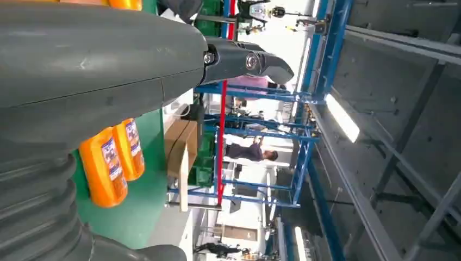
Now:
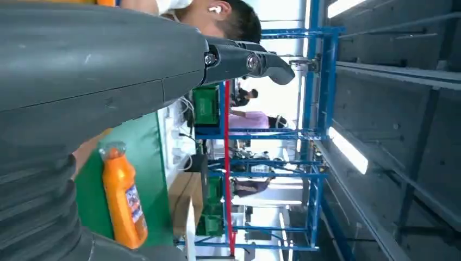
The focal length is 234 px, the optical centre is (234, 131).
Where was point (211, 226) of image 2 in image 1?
[201, 177]
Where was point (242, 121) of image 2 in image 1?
[241, 80]
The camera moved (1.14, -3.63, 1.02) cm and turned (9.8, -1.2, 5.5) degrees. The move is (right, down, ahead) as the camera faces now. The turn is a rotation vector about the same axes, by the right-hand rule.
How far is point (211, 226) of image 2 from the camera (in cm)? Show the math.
Same point in image 1: (201, 177)
Lens distortion: small
With the camera's turn undone = (201, 177) rotated by (-9.8, 1.2, -5.5) degrees = (211, 223)
Disparity in y = 223 - 226 = -3 px, too small to triangulate
Depth by eye: about 282.2 cm
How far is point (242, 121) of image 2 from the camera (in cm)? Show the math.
Same point in image 1: (241, 80)
Lens distortion: small
With the camera's turn undone = (241, 80) rotated by (-9.8, 1.2, -5.5) degrees = (243, 120)
Disparity in x = 243 - 242 = 1 px, too small to triangulate
Depth by eye: about 286.2 cm
